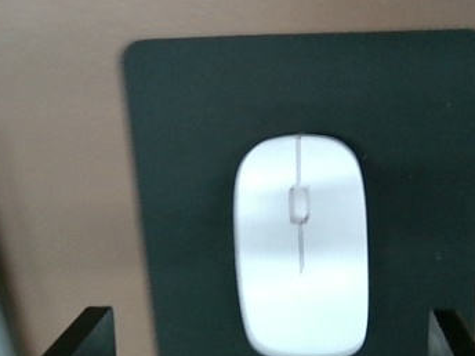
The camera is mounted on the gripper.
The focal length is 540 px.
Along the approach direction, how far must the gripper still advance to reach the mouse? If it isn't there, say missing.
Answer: 7.2 cm
